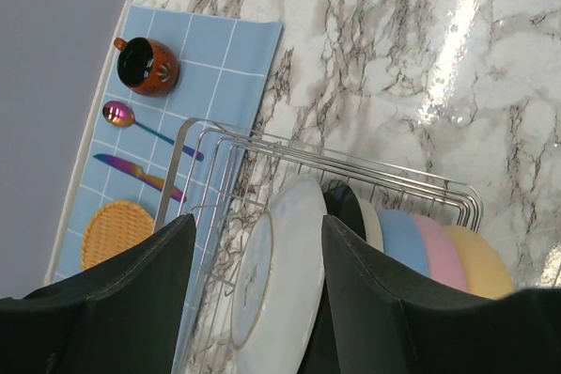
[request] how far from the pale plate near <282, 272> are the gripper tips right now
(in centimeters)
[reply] 14.4
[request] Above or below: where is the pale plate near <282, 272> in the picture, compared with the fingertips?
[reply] below
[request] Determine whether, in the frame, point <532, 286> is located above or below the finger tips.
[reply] below
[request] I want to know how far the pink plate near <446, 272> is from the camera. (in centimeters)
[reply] 23.8
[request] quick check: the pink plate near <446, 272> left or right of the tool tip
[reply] right
